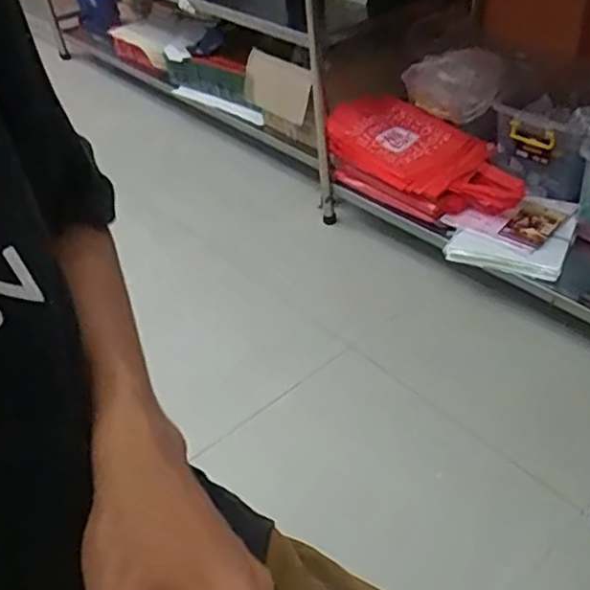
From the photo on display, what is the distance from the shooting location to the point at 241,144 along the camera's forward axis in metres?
2.149

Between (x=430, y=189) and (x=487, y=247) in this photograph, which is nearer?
(x=487, y=247)

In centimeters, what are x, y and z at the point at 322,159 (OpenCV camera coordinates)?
(8.2, -39.8, 185.5)

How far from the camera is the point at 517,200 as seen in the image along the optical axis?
4.730 feet

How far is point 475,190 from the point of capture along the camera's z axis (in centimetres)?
148.3

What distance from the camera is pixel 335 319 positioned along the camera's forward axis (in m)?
1.586

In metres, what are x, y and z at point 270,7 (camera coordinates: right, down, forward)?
(-0.083, -1.015, 2.254)

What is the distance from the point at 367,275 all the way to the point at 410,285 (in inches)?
6.28

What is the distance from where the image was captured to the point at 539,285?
1.345 meters

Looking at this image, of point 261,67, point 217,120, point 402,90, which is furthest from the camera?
point 217,120

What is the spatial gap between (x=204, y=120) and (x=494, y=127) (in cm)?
108.7

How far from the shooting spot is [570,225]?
54.18 inches

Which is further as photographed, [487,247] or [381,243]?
[381,243]

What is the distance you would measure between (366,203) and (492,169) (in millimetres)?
344

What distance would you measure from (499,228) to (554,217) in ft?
0.422

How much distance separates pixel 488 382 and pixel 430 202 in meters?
0.459

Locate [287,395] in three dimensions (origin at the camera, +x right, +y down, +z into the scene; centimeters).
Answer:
(-1.6, 24.5, 153.4)

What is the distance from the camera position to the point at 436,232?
4.947ft

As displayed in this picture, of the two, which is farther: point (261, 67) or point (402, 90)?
point (261, 67)

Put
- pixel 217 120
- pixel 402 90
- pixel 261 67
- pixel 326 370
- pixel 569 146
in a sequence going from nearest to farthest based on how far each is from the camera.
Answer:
1. pixel 569 146
2. pixel 326 370
3. pixel 402 90
4. pixel 261 67
5. pixel 217 120

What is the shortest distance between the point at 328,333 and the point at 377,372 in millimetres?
162

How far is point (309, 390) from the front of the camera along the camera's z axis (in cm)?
152.2

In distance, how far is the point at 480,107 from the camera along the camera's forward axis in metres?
1.572
